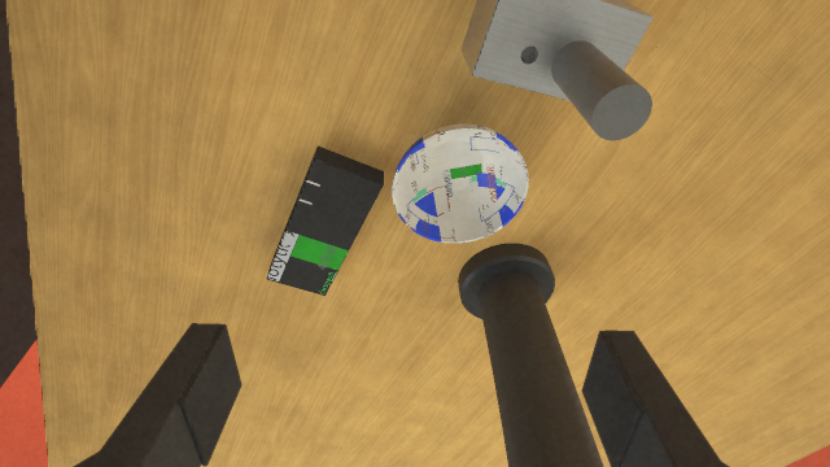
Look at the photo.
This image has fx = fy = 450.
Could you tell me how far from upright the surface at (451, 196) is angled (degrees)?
Around 57 deg

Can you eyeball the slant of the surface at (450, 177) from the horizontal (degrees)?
Around 0 deg

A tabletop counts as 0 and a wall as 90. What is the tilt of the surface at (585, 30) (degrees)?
Around 0 deg

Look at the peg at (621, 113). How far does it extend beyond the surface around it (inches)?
Around 2.6 inches

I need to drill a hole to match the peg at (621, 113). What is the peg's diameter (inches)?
Around 1.1 inches

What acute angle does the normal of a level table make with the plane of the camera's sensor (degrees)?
Around 51 deg

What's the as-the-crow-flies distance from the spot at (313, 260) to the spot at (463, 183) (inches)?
Around 5.6 inches

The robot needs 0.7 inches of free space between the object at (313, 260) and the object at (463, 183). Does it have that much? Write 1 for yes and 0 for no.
0

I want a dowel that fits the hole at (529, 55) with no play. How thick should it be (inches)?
Around 0.4 inches

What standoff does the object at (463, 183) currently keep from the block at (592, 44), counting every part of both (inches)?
Around 1.4 inches

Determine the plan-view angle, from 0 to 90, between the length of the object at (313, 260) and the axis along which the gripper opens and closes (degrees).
Around 64 deg

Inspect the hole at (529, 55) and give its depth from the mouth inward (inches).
Around 0.4 inches

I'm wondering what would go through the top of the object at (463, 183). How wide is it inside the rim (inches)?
Around 3.7 inches

